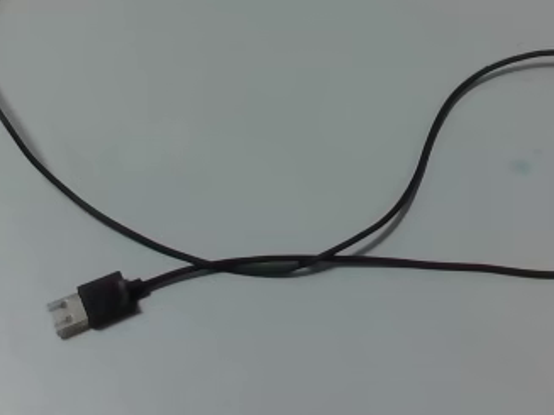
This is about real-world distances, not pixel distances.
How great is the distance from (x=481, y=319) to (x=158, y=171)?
0.434ft

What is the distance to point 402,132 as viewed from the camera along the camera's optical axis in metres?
0.407

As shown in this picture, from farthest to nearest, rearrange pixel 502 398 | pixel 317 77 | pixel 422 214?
pixel 317 77 > pixel 422 214 > pixel 502 398

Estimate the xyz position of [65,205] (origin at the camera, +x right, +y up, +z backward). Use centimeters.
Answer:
(-8.0, 0.1, -38.7)

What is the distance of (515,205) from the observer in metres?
0.390

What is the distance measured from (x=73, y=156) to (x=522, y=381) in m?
0.186

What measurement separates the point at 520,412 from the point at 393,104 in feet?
0.434

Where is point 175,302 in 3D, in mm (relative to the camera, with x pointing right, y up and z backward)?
(-36, -34, -365)

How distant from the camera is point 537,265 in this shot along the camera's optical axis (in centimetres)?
37.7

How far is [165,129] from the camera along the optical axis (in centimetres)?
40.6

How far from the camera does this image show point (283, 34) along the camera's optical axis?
0.434 m

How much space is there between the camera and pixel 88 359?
0.354m

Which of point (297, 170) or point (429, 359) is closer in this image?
point (429, 359)

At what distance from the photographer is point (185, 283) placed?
36.9 centimetres

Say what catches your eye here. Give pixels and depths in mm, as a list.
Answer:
- plug [88, 305]: 357 mm

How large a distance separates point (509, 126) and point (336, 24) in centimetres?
8.5

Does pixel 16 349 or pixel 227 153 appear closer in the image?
pixel 16 349

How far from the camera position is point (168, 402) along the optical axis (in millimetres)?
346
